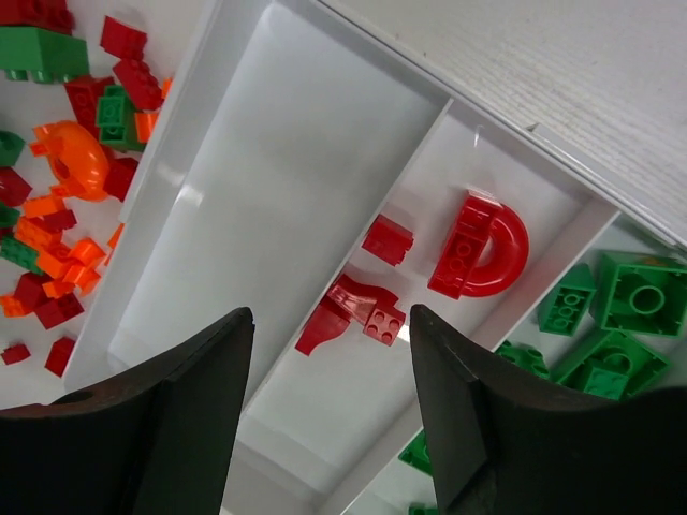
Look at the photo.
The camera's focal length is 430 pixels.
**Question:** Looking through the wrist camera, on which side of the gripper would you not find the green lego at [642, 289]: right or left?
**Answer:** Left.

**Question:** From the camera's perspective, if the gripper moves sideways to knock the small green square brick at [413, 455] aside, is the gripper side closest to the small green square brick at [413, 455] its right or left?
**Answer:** Right.

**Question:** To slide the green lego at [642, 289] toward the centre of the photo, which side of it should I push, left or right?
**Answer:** Right.

